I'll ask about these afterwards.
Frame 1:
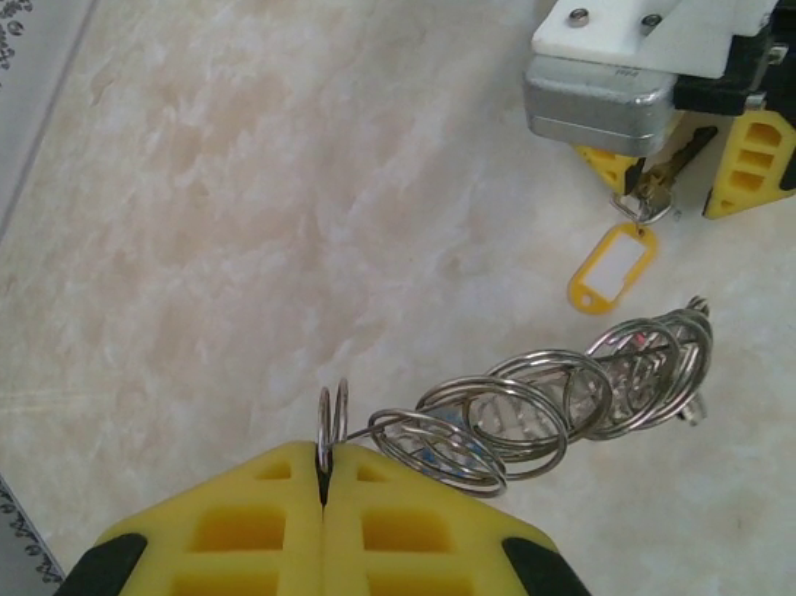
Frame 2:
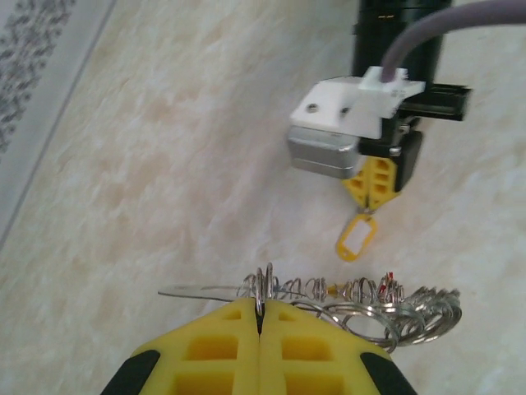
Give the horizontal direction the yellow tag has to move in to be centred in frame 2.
left

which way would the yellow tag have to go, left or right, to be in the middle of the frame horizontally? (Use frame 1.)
left

